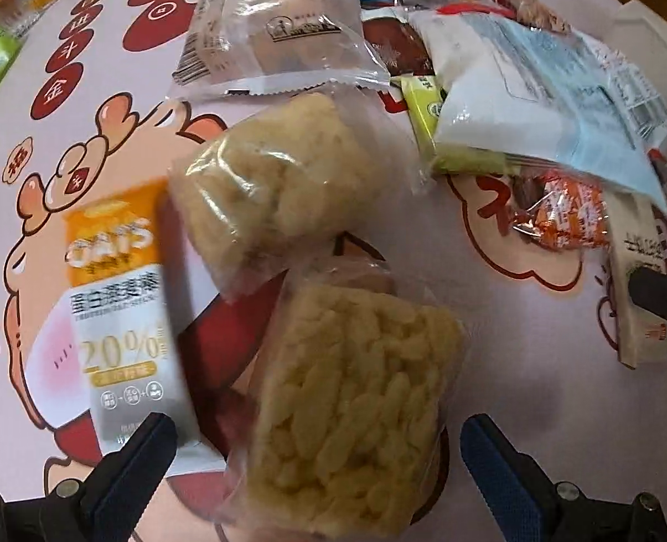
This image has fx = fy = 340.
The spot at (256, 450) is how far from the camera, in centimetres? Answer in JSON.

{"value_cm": 8.7}

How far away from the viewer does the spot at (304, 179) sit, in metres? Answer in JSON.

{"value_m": 0.114}

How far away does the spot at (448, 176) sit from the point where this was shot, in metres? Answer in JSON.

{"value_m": 0.149}

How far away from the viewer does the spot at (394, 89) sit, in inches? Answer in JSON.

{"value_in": 6.4}

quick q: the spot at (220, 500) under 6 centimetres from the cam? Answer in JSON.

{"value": false}

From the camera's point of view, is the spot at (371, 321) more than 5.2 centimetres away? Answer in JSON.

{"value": true}

